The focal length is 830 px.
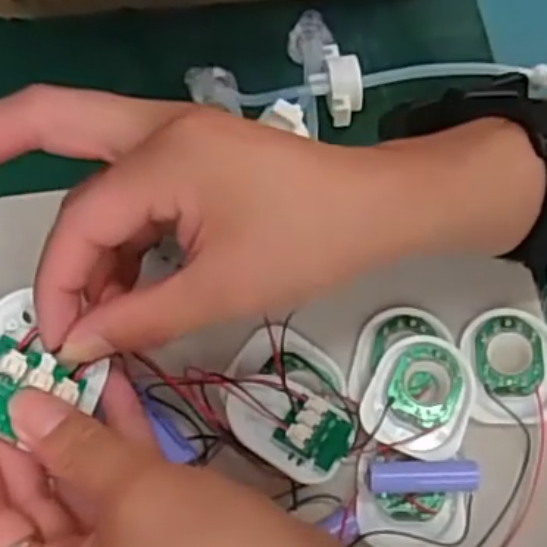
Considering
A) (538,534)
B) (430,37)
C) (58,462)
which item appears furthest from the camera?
(430,37)

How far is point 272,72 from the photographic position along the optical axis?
1.579ft

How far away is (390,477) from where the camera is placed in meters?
0.357

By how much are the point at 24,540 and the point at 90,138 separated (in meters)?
0.133

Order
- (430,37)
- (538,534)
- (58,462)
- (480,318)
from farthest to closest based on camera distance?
(430,37) → (480,318) → (538,534) → (58,462)

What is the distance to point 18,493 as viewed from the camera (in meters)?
0.277

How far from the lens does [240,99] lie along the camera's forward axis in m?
0.452

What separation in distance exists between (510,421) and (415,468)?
0.184 feet

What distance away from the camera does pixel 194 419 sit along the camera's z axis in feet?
1.267

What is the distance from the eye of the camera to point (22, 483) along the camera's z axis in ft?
0.920

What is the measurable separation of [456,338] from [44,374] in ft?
0.660

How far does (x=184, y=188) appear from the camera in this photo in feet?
0.888

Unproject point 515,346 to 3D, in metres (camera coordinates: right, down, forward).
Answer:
(0.117, 0.035, 0.394)

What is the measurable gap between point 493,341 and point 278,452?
124 millimetres

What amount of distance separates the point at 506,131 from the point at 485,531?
0.577 ft

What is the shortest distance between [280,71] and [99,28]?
109 millimetres

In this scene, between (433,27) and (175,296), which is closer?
(175,296)

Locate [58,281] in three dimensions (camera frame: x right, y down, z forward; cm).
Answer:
(-7.2, 0.3, 28.1)

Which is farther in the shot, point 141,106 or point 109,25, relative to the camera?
point 109,25

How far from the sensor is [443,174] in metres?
0.316

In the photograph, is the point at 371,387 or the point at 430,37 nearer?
the point at 371,387

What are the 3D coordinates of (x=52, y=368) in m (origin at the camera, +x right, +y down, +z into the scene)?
(-0.077, 0.033, 0.290)

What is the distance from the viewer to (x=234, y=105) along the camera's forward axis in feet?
1.490
